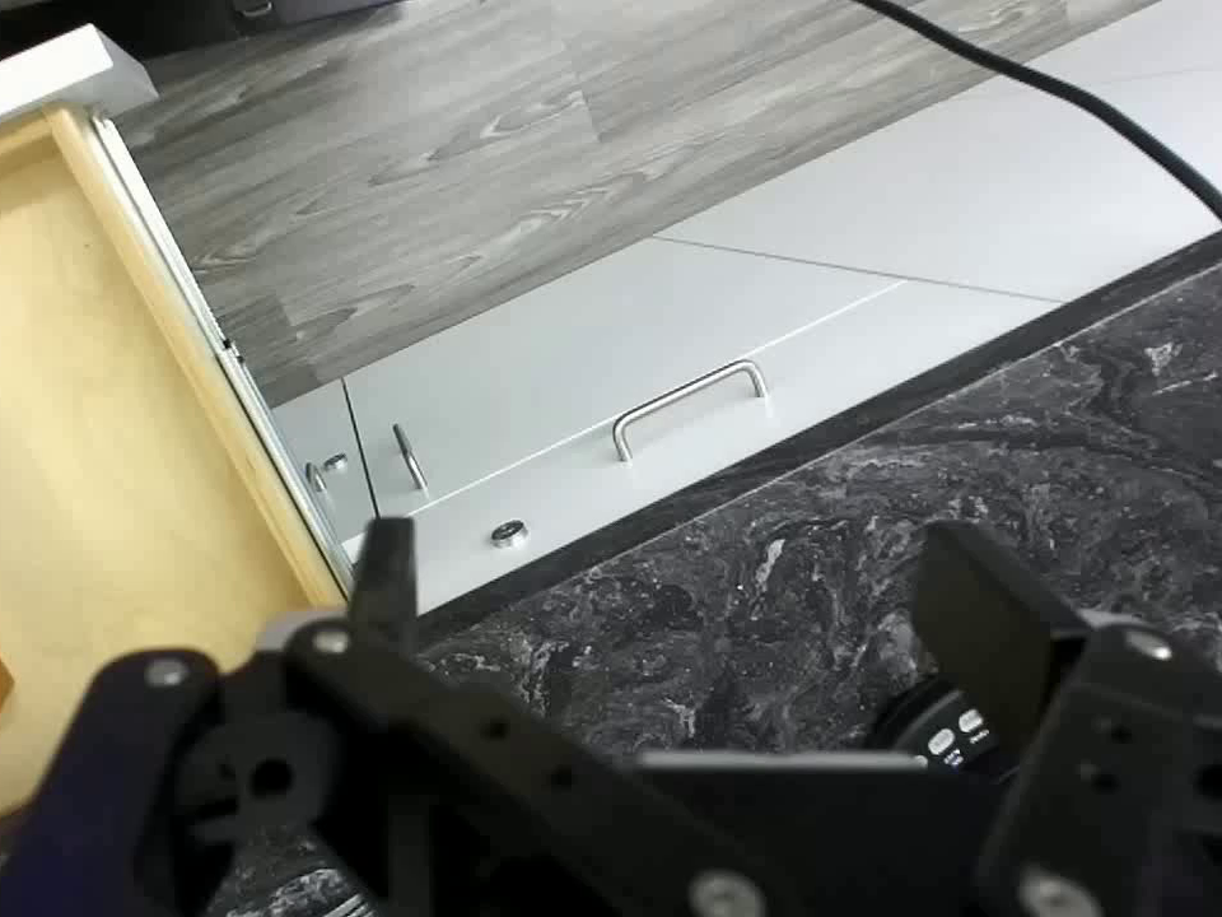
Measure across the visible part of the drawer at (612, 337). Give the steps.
Real size: about 44.7 cm
Opposite edges: (366, 451), (781, 260)
Apparent size = sqrt((781 - 366)^2 + (451 - 260)^2) = 457 px
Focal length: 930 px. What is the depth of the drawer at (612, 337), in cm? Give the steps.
Distance = focal length * real size / apparent size = 930 * 44.7 / 457 = 91.0 cm
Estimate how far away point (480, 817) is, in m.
0.084
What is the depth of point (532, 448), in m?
0.720
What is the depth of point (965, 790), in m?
0.093
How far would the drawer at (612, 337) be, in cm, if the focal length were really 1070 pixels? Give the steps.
Distance = focal length * real size / apparent size = 1070 * 44.7 / 457 = 104.7 cm
